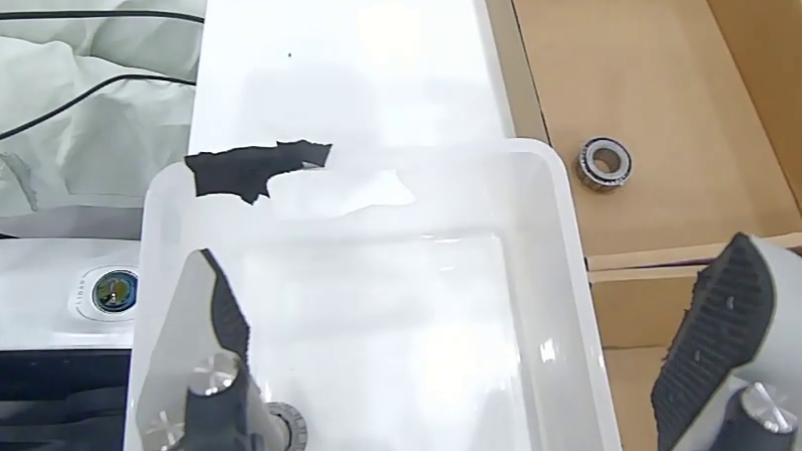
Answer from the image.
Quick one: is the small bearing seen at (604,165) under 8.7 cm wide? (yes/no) Yes.
